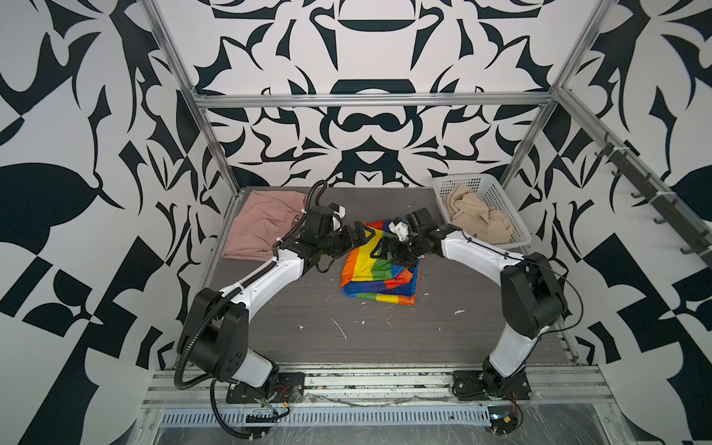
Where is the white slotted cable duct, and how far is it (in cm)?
(424, 417), 71.8 cm
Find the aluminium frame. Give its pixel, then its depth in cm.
(422, 388), 76.5 cm
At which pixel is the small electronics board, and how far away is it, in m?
(503, 421), 0.714 m
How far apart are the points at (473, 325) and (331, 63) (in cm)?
92.7
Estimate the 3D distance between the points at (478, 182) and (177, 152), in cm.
112.1
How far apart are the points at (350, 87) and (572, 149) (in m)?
0.740
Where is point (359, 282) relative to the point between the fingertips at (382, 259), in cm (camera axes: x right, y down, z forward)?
-7.4, 7.7, 0.6
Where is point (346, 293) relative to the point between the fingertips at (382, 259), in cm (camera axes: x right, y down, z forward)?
-11.8, 11.7, 1.8
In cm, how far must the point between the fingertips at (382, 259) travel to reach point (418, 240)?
16.8
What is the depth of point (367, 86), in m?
0.951
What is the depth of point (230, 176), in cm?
120.6
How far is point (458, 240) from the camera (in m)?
0.640
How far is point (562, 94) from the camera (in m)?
0.901
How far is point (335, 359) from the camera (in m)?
0.807
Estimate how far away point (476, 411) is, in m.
0.723
